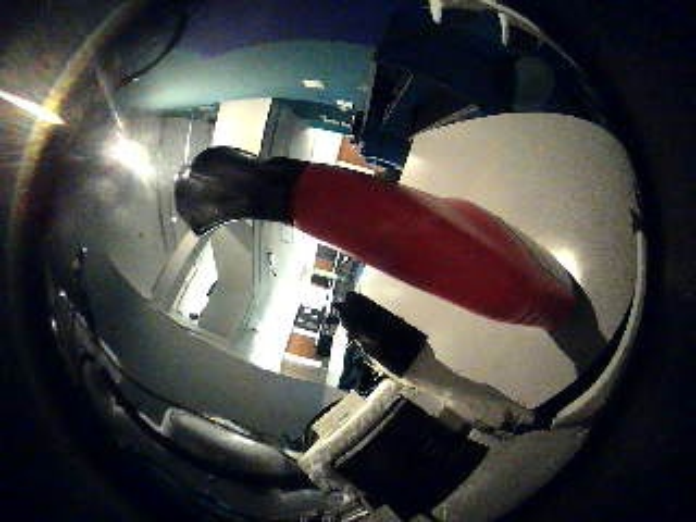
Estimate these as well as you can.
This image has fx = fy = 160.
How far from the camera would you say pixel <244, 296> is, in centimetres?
438.2 centimetres
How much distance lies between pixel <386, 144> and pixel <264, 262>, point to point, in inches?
173.2 inches
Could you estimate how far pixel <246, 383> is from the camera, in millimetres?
1520 millimetres
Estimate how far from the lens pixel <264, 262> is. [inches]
183.4 inches
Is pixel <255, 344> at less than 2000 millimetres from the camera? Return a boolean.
false
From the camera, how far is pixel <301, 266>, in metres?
6.796 metres
